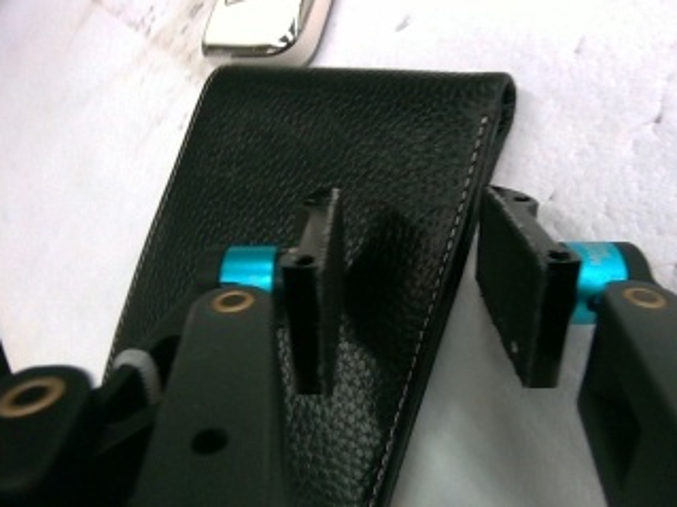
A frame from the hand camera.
Looking through the camera, the black leather wallet @ x=351, y=136 is about 11.7 centimeters away.
Of the two, the point at x=504, y=348 and the silver key fob @ x=259, y=26, the farther is the silver key fob @ x=259, y=26.
Relative to the camera, the point at x=429, y=465 sits at a depth of 10.1 centimeters.
The scene depth at the point at x=671, y=253 is 8.7 centimeters.
The camera sees the point at x=383, y=355 at a depth of 10.4 centimeters.
From where the picture was taken, the point at x=654, y=81 is about 9.8 centimeters away.
The estimated depth of the point at x=627, y=208 from the camera is 9.3 centimeters.
From the viewpoint of this photo, the point at x=582, y=357 is 8.8 centimeters away.
